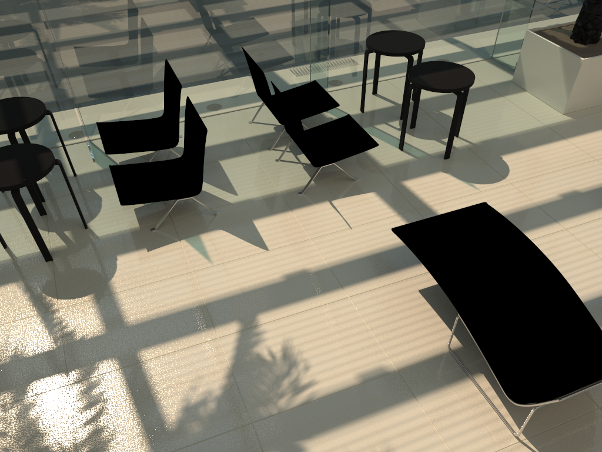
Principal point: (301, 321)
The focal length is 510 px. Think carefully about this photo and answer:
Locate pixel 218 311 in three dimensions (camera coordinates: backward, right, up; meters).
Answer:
(-4.21, -0.67, 0.09)

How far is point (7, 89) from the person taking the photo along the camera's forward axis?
5.35 m

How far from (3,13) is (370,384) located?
4.91m

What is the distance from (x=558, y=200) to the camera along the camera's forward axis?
5.13 meters

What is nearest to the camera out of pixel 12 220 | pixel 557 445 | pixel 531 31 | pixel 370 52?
pixel 557 445

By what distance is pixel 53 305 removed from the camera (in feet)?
14.0

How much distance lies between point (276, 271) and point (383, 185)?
5.53 feet

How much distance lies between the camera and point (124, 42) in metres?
5.46

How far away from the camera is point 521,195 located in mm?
5201

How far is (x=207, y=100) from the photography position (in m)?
6.24

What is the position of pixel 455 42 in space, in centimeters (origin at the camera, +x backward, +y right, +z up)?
(-698, 211, 380)

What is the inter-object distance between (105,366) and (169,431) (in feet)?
2.61

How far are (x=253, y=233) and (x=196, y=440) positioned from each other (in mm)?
2185

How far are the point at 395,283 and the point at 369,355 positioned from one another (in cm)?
83

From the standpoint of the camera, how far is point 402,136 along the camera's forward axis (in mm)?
5668

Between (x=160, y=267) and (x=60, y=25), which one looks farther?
(x=60, y=25)

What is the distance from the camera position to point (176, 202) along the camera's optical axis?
5.20 m

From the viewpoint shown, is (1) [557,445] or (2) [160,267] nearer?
(1) [557,445]

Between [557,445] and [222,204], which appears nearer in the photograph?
[557,445]

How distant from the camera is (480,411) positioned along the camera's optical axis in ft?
11.6

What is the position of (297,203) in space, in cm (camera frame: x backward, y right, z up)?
(-516, -3, 118)

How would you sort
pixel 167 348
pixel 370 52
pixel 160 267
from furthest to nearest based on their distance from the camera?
pixel 370 52
pixel 160 267
pixel 167 348

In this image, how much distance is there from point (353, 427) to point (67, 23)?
4.88 metres
